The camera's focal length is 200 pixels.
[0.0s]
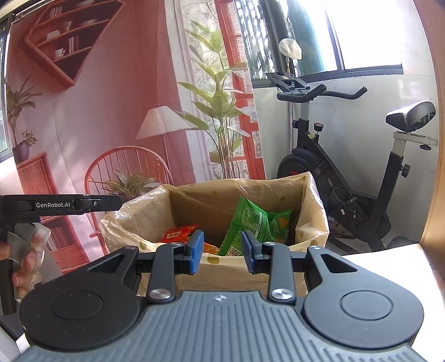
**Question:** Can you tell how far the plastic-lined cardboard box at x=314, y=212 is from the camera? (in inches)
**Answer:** roughly 8.4 inches

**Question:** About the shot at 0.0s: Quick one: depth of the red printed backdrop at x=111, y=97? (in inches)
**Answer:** roughly 28.3 inches

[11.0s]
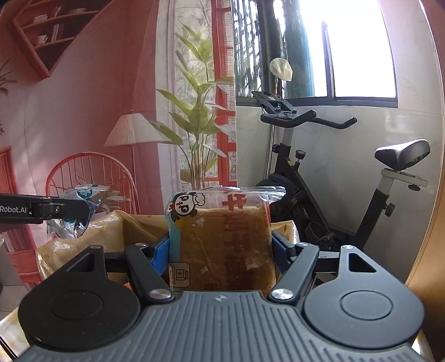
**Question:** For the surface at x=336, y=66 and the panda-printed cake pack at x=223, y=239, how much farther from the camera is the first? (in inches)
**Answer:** roughly 35.8 inches

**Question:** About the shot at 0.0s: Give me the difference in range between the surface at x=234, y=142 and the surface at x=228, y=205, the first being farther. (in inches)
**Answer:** roughly 24.3 inches

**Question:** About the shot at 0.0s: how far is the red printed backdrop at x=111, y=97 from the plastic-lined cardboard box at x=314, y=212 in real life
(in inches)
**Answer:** roughly 33.2 inches

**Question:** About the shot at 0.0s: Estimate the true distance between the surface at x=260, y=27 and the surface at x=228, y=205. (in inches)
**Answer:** roughly 66.0 inches

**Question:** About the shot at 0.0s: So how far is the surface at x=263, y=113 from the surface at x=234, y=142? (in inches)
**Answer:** roughly 20.5 inches

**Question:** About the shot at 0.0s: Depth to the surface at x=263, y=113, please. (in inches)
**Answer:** roughly 53.8 inches

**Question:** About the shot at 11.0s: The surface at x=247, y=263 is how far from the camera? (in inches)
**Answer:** roughly 4.4 inches

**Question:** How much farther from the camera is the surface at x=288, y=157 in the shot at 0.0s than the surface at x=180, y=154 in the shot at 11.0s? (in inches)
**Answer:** 14.6 inches

